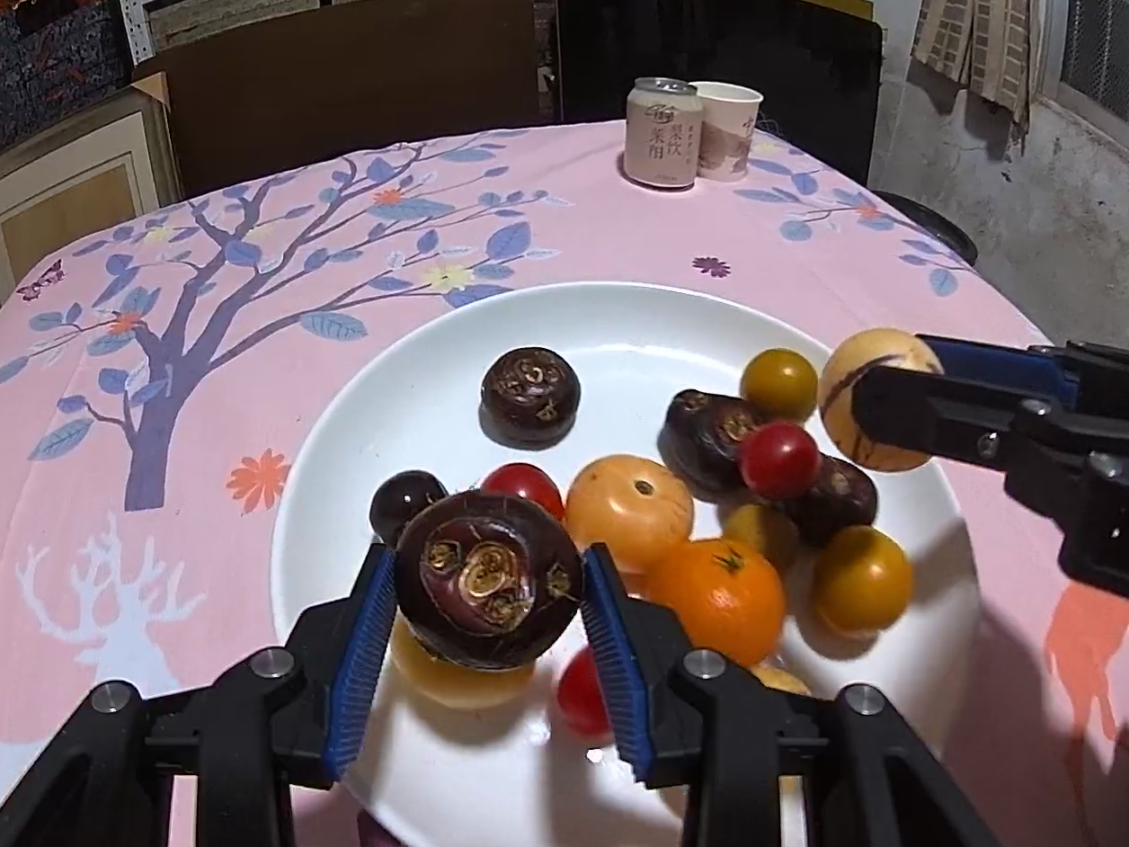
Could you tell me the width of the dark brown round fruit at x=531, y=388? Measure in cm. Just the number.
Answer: 4.0
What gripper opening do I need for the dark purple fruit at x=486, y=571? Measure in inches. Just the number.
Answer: 1.5
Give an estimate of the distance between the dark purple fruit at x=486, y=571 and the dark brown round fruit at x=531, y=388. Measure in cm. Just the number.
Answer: 12.0
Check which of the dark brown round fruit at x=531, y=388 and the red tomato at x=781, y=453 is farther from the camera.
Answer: dark brown round fruit
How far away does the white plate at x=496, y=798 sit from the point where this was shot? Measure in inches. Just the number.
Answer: 5.2
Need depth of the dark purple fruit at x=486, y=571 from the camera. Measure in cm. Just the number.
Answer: 10.7
